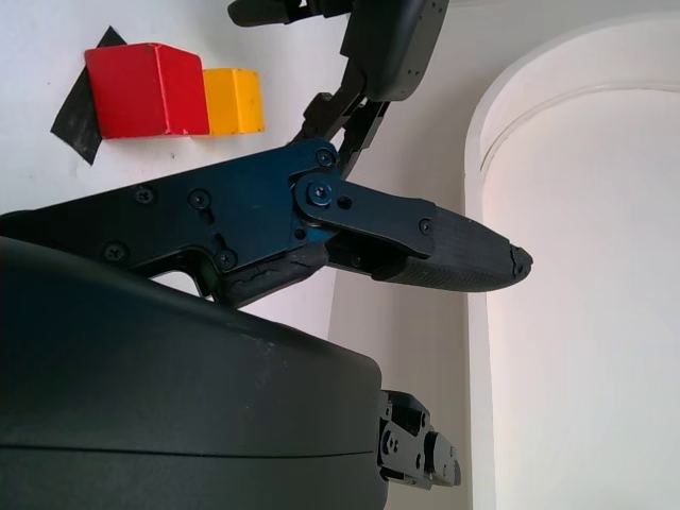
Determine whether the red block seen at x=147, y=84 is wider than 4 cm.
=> Yes
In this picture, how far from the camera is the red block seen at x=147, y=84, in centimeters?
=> 23.3 cm
